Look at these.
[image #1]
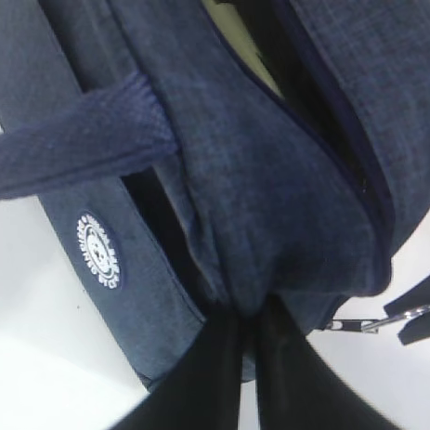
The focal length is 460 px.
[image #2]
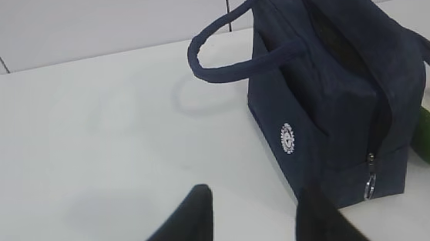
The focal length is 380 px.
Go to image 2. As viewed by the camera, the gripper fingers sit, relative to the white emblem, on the left.
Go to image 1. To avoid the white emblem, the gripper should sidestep right.
